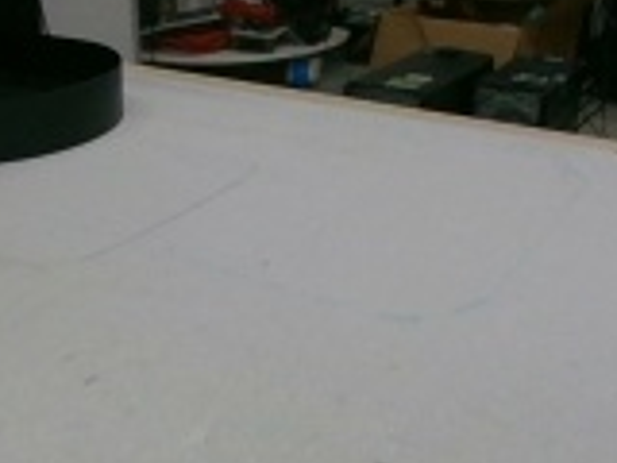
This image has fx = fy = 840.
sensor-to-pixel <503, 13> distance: 287 cm.
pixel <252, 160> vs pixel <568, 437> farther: Pixel <252, 160>.
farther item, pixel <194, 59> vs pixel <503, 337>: Pixel <194, 59>.
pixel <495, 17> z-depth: 285 cm.
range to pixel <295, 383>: 23 cm.
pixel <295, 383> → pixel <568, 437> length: 7 cm.
